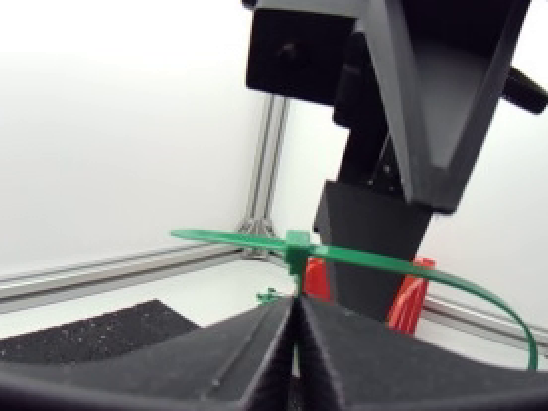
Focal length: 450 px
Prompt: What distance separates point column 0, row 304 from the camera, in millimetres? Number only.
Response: 524

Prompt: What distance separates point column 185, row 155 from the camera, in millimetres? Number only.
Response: 808

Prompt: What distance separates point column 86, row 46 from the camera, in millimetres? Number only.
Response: 584

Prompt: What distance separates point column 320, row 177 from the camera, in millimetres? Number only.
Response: 921

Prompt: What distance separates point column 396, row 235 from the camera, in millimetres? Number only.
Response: 167

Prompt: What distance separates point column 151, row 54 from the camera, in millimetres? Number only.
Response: 685

